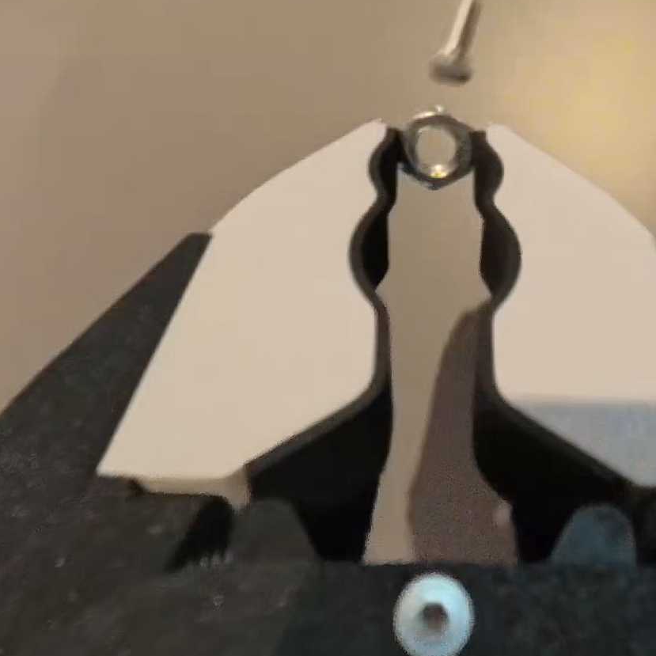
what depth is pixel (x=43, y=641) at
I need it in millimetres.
Roughly 62 millimetres
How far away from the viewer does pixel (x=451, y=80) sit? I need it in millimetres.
Roughly 279 millimetres
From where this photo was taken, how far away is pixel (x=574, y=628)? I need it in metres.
Roughly 0.053 metres
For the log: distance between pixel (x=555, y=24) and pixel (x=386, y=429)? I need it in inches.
Roughly 9.9 inches
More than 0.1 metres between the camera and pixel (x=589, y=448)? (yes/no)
No
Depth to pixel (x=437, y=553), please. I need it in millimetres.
Roughly 298 millimetres
